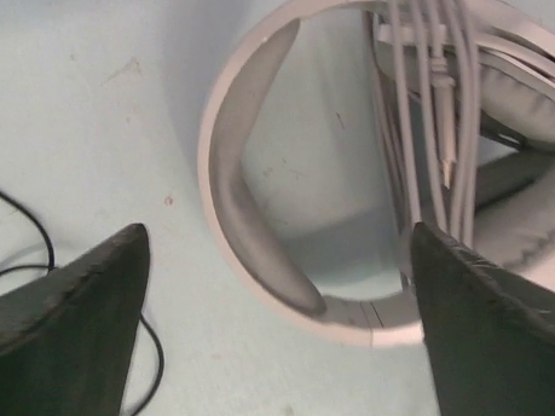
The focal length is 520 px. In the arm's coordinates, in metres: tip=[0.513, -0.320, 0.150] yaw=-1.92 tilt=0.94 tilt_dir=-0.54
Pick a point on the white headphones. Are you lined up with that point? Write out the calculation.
White headphones: at (544, 203)
Spot straight below the gripper: (230, 217)
Error right in the image ≈ 0.124 m
Error up in the image ≈ 0.006 m
Image right, in the arm's axes = (cos(yaw), sin(yaw)) = (cos(-1.92), sin(-1.92)) = (-0.342, -0.940)
Image up, in the arm's axes = (-sin(yaw), cos(yaw)) = (0.940, -0.342)
Move = error right × image right + error up × image up = 0.124 × (-0.342, -0.940) + 0.006 × (0.940, -0.342) = (-0.037, -0.119) m
Target = tip + move = (0.513, -0.320) + (-0.037, -0.119) = (0.476, -0.439) m
Length of the move = √((-0.037)² + (-0.119)²) = 0.125 m
Lined up (within 0.02 m)? 0.125 ≥ 0.02, so no
